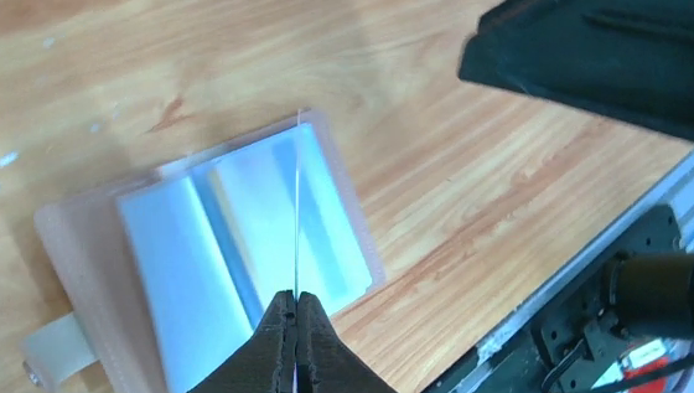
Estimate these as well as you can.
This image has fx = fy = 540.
straight-line distance the point at column 693, row 340 to the point at column 353, row 51 (centimeters): 29.5
straight-line distance the point at column 206, row 316 to the point at column 322, row 289 (centimeters): 6.4
straight-line distance the point at column 419, row 40 to the point at column 431, row 279 (centimeters): 15.0
distant one of the point at column 693, row 340, the point at column 322, row 289: point at column 693, row 340
farthest of the point at column 371, row 272 and the point at column 419, row 40: point at column 419, row 40
the point at column 431, row 279 distance from viewpoint (centimeters): 33.3
depth to the point at column 353, row 51 (centimeters): 32.1
